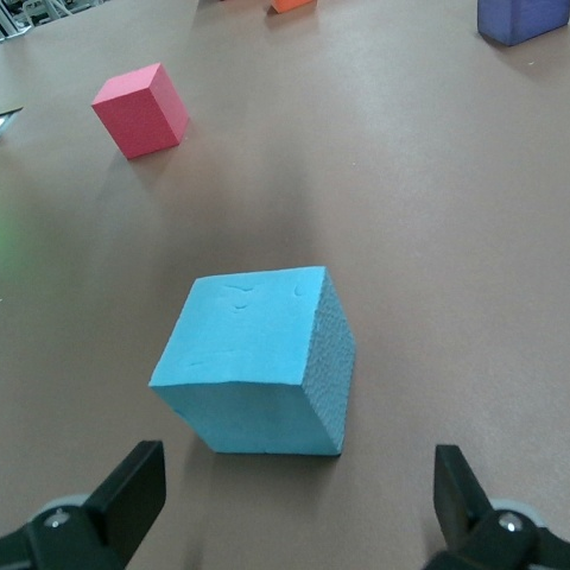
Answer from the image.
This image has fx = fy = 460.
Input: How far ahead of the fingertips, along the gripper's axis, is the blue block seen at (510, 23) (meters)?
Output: 0.261 m.
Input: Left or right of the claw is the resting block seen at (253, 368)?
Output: Left.
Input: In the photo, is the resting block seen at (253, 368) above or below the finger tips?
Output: Above.
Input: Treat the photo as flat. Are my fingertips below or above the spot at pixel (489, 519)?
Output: Above.
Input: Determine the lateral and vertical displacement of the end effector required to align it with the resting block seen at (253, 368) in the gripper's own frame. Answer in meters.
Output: 0.019 m to the left, then 0.029 m up.
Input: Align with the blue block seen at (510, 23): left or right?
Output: Right.
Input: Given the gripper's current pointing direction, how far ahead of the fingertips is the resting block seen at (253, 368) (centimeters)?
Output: 0.8 cm.
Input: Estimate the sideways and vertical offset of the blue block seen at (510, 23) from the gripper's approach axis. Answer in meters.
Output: 0.166 m to the right, then 0.260 m up.
